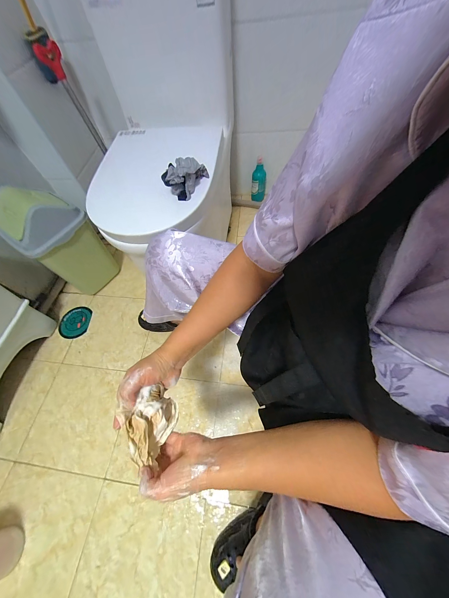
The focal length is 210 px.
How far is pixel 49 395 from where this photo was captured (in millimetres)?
741

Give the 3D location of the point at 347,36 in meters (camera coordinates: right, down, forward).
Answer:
(0.438, -0.944, 0.786)

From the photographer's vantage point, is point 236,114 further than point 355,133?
Yes

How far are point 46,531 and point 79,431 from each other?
0.778 ft

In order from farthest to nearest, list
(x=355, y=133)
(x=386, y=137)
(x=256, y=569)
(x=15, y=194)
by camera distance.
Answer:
1. (x=15, y=194)
2. (x=256, y=569)
3. (x=355, y=133)
4. (x=386, y=137)

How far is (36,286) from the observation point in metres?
0.860

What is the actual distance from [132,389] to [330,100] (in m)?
0.389

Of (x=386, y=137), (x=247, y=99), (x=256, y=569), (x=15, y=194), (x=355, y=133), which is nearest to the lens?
(x=386, y=137)

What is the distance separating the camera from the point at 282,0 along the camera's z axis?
658 mm

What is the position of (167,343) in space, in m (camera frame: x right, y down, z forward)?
(-0.097, 0.076, 0.349)

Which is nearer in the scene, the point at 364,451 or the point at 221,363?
the point at 364,451

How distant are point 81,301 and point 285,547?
105.5 cm

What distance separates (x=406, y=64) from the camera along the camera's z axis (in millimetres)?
139

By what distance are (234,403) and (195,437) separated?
0.433 metres

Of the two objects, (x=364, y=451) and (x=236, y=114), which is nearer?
(x=364, y=451)

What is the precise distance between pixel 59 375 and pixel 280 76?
141.5 cm

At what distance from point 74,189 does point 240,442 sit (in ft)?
3.813

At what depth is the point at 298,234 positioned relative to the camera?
23.4 centimetres

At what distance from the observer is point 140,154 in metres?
0.788

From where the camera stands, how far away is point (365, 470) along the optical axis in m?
0.230

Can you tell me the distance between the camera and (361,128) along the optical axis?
16.3cm

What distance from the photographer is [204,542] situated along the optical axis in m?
0.560

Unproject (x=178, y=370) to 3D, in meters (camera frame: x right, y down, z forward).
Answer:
(-0.082, 0.126, 0.362)
